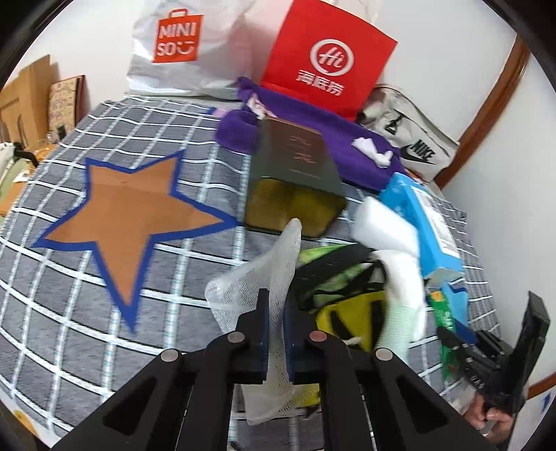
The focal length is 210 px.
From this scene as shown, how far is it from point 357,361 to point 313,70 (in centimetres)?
46.3

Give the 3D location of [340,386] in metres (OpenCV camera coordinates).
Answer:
(0.020, 0.044, 0.052)

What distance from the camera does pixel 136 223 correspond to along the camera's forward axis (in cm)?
15.4

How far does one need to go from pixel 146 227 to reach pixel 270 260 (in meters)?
0.11

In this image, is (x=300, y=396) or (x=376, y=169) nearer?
(x=300, y=396)

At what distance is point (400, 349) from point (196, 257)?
16.9 cm

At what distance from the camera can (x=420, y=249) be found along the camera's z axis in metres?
0.21

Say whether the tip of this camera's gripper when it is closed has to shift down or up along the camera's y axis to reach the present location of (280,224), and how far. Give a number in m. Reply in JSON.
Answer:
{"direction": "up", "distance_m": 0.049}

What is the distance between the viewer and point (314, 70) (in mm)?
320

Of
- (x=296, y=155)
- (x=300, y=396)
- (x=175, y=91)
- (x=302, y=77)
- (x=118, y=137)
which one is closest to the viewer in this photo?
(x=300, y=396)

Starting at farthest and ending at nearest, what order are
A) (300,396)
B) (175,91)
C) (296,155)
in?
(175,91), (296,155), (300,396)

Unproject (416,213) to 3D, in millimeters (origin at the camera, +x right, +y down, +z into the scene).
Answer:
(179, -34, 226)

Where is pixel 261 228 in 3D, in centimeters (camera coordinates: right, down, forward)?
(-1.2, -1.1, 19.5)

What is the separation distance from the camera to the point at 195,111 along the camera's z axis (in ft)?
0.94

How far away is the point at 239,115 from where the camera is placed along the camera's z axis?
0.24 meters

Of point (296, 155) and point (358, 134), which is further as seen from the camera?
point (358, 134)

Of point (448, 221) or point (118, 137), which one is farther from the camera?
point (448, 221)

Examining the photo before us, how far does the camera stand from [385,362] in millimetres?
61

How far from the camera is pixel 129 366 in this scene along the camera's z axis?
9.7 cm

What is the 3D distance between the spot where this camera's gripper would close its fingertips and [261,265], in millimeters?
22

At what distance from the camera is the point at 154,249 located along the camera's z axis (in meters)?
0.15

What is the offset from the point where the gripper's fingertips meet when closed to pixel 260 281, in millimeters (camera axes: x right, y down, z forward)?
(-9, -9, 4)

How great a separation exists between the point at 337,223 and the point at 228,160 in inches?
5.80

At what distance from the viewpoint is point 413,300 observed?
0.432 ft

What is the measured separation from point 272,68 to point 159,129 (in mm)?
262

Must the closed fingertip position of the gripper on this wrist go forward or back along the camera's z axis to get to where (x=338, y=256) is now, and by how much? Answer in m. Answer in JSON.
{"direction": "forward", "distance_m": 0.041}

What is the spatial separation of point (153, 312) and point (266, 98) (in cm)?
41.1
